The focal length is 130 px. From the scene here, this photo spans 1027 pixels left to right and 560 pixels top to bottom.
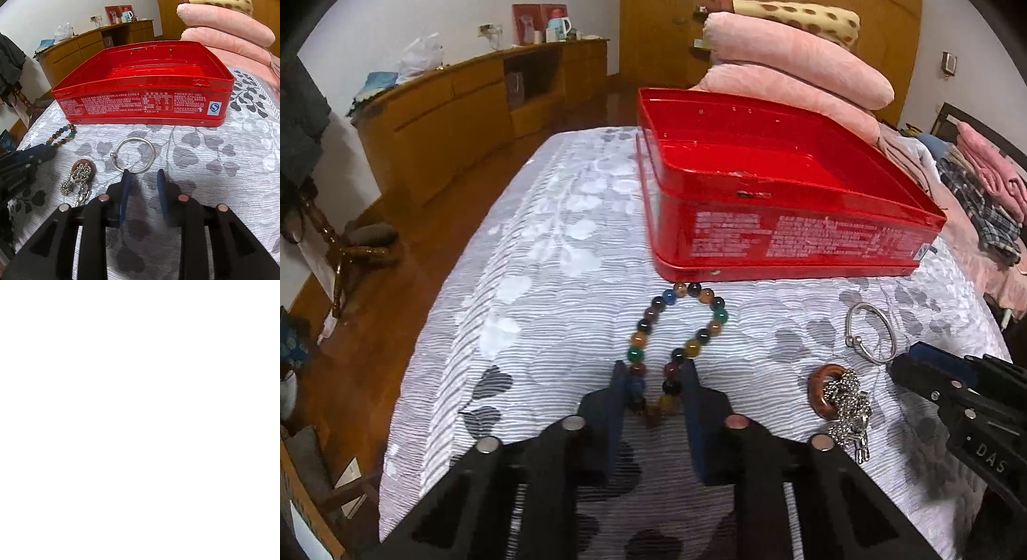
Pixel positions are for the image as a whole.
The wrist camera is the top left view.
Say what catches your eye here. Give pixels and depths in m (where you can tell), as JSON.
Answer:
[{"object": "silver bangle", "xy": [134, 155]}, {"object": "bed", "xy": [240, 172], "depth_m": 0.107}, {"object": "red tin", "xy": [143, 101], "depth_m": 0.144}]

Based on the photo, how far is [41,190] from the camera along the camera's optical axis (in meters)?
0.13

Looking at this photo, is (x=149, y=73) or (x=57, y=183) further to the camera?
(x=149, y=73)

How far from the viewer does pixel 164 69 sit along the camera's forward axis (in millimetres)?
280

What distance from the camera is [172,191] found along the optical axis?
0.262 feet

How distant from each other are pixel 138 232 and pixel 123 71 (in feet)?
1.11

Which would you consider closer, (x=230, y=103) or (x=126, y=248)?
(x=126, y=248)

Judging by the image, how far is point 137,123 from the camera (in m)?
0.17

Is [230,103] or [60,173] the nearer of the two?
[60,173]

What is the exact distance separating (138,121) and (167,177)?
3.24 inches

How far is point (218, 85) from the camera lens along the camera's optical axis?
107mm

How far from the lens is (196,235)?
4.3 cm

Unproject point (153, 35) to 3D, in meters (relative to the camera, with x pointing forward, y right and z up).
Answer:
(2.047, 0.254, 2.126)

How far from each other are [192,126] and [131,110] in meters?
0.08

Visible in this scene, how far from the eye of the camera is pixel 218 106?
0.413ft

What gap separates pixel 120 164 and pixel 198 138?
95 millimetres

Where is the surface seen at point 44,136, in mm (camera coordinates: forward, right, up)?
(200, -178, 7)

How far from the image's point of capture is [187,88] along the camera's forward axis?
119mm
